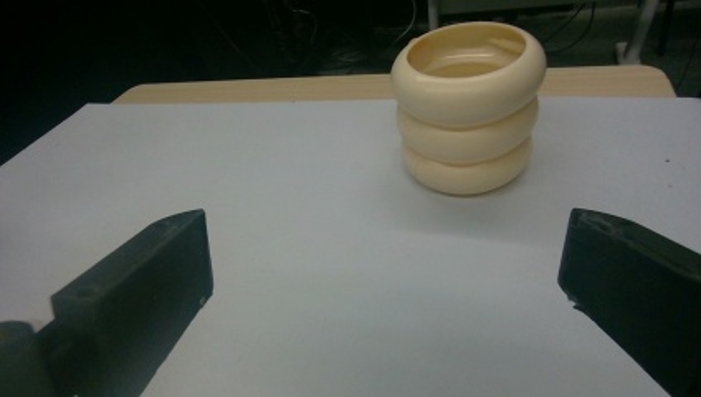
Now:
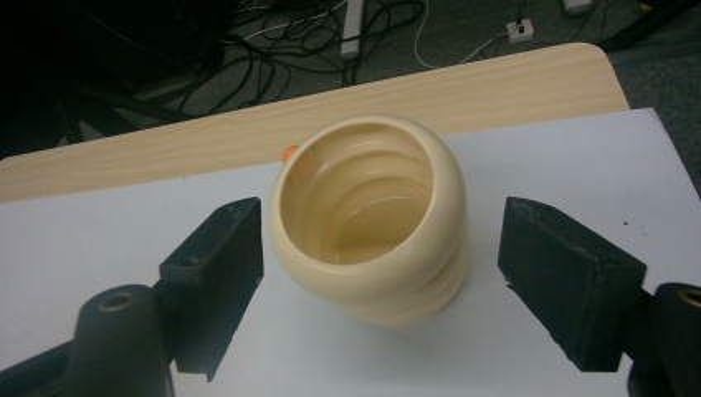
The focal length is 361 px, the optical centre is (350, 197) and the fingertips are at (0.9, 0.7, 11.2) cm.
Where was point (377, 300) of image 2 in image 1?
[462, 117]
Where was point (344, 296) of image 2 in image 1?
[437, 104]
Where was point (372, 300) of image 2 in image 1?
[461, 113]
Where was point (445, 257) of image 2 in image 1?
[522, 100]
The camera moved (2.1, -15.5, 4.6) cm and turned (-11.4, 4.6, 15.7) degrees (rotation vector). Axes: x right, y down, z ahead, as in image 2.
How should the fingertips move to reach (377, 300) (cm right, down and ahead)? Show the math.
Same point in image 1: (462, 117)
Lens distortion: small
With the camera's turn undone = (462, 117) rotated by (11.4, -4.6, -15.7) degrees = (401, 15)
Disparity in y = 15 − 300 = -285 px
Pixels from centre = 15 − 197 = -182 px
Depth = (focal length × move down − pixels from centre × move ahead) ÷ disparity = (361 × (-15.5) − (-182) × 4.6) ÷ (-285) = (-5595.5 − (-837.2)) ÷ (-285) = -4758.3 ÷ (-285) = 16.7 cm
Right of the camera = (x − centre x) × depth ÷ focal length = (377 − 350) × 16.7 ÷ 361 = 1.2 cm
Down from the camera = (y − centre y) × depth ÷ focal length = (300 − 197) × 16.7 ÷ 361 = 4.8 cm
Offset = (right, down, depth) − fingertips = (1.2, 4.8, 16.7) − (0.9, 0.7, 11.2) = (0.3, 4.1, 5.5) cm
Between the fingers? no
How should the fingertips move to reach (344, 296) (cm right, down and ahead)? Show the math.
Same point in image 1: (437, 104)
Lens distortion: small
With the camera's turn undone = (437, 104) rotated by (11.4, -4.6, -15.7) degrees = (373, 7)
Disparity in y = 7 − 296 = -289 px
Pixels from centre = 7 − 197 = -190 px
Depth = (focal length × move down − pixels from centre × move ahead) ÷ disparity = (361 × (-15.5) − (-190) × 4.6) ÷ (-289) = (-5595.5 − (-874)) ÷ (-289) = -4721.5 ÷ (-289) = 16.3 cm
Right of the camera = (x − centre x) × depth ÷ focal length = (344 − 350) × 16.3 ÷ 361 = -0.3 cm
Down from the camera = (y − centre y) × depth ÷ focal length = (296 − 197) × 16.3 ÷ 361 = 4.5 cm
Offset = (right, down, depth) − fingertips = (-0.3, 4.5, 16.3) − (0.9, 0.7, 11.2) = (-1.2, 3.8, 5.1) cm
Between the fingers? no
